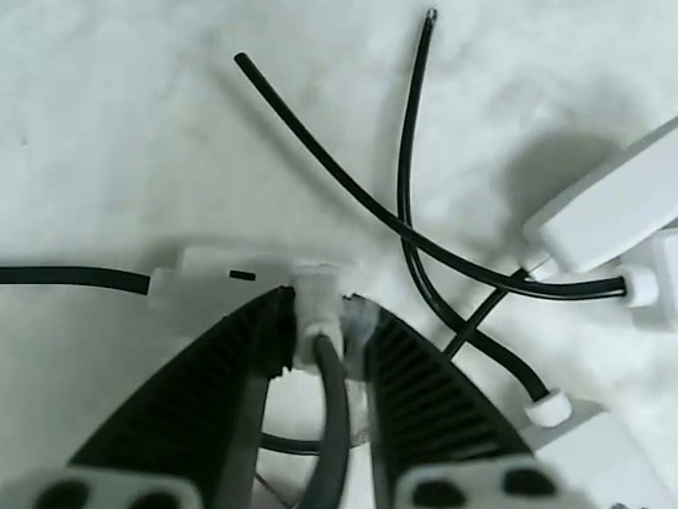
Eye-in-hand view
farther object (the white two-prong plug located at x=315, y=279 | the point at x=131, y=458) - The white two-prong plug located at x=315, y=279.
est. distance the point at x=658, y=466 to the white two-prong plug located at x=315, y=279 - 4.6 inches.
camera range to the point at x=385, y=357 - 4.5 inches.
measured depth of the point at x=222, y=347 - 4.5 inches.
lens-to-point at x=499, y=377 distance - 6.4 inches.
